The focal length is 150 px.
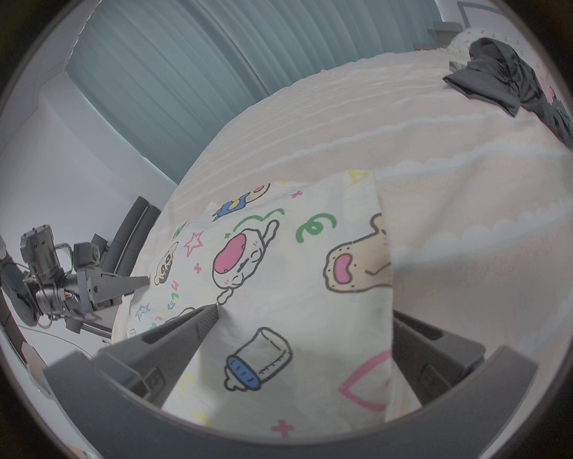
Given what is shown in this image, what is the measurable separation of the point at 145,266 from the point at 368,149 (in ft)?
1.689

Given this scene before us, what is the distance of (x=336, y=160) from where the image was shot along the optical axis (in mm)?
155

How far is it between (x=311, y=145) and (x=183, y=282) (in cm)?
21.6

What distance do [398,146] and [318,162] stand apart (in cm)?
8.8

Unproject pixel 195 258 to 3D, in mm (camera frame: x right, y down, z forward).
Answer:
(-64, 20, 99)

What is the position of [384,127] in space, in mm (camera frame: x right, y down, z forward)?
(119, -124, 146)

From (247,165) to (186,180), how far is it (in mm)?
428

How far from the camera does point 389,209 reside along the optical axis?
0.099 meters

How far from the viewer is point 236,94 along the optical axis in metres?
0.990

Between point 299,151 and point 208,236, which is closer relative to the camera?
point 208,236

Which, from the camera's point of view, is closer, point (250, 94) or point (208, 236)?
point (208, 236)

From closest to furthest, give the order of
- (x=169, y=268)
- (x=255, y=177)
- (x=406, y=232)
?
(x=406, y=232) < (x=169, y=268) < (x=255, y=177)

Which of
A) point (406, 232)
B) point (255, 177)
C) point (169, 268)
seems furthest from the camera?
point (255, 177)

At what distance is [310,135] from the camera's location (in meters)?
0.215

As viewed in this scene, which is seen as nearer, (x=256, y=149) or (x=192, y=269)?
(x=192, y=269)

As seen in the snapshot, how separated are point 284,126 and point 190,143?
1680 millimetres

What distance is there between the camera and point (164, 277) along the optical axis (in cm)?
11.4

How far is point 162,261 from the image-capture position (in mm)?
126

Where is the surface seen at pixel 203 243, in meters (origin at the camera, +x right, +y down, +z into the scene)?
(-0.058, 0.010, 0.101)

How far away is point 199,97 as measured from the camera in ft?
3.232

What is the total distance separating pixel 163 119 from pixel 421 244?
6.631ft

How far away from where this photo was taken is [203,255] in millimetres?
96

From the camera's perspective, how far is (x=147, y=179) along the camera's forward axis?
4.779 ft
